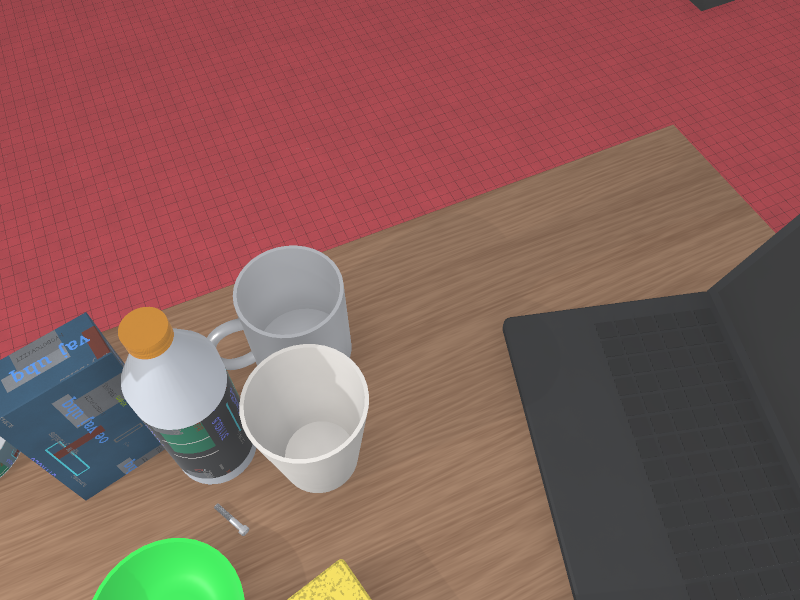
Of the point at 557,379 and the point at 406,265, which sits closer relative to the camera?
the point at 557,379

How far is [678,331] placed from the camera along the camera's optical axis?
636mm

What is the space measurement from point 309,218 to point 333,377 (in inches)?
47.86

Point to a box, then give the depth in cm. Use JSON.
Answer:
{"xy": [73, 409], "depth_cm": 47.4}

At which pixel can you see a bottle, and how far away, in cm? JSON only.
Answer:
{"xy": [184, 396], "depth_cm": 45.3}

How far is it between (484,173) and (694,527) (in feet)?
4.419

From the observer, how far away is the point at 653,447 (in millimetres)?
576

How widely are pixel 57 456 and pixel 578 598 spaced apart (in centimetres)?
39.4

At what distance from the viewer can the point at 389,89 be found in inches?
77.25

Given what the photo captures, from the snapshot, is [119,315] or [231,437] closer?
[231,437]

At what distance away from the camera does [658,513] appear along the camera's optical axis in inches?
21.59

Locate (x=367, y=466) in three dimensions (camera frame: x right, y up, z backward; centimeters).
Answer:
(-2.7, -13.9, -58.2)

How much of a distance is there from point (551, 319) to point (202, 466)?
330 millimetres

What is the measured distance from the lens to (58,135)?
1.870m

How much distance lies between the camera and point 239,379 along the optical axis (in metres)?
0.625

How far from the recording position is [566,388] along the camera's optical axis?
0.606m

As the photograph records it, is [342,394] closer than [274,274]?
Yes

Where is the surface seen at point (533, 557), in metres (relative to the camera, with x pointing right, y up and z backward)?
(0.104, -0.201, -0.542)

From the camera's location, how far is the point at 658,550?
0.533 m
